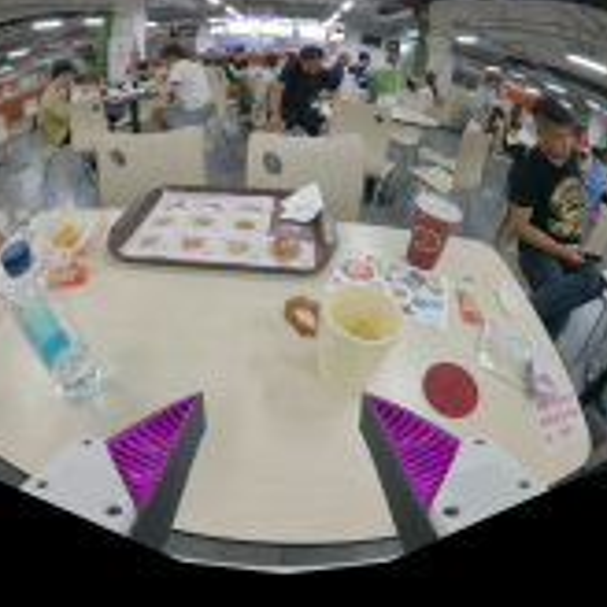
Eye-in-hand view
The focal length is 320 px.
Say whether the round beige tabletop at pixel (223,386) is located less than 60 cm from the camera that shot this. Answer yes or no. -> yes
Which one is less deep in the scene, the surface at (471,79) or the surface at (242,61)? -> the surface at (242,61)
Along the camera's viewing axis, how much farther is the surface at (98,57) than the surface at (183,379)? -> 380.0 cm
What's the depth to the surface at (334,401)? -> 37.4 cm
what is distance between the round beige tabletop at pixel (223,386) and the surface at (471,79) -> 797.8 cm
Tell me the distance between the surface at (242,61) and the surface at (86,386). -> 465.0 cm
